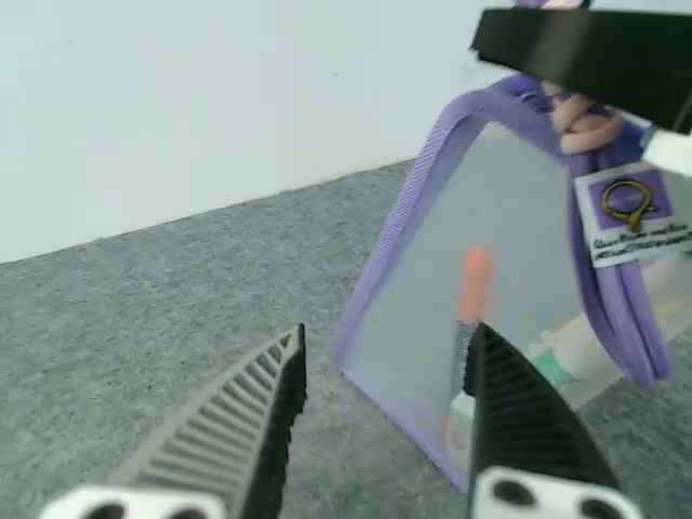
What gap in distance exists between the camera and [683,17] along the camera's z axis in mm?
100

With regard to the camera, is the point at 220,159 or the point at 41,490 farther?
the point at 220,159

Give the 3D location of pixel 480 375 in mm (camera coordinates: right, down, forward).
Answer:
(29, 25, 105)

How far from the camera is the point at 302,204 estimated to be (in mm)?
569

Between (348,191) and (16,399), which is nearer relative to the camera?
(16,399)

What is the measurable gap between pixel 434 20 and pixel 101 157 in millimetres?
388

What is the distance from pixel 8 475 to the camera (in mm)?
303

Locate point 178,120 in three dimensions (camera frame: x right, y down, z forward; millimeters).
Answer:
(-165, -139, 489)

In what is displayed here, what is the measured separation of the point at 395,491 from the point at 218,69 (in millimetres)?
406

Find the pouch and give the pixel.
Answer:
[416, 297]

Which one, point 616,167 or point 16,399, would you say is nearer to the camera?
point 616,167

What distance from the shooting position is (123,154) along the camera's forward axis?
48.0 cm

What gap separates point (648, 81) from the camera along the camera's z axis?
0.348 ft

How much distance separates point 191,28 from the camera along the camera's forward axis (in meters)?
0.45

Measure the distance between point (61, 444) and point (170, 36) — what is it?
34.9cm

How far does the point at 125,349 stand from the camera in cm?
38.8

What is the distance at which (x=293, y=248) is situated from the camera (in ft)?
1.65

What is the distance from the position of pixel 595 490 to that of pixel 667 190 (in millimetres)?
108
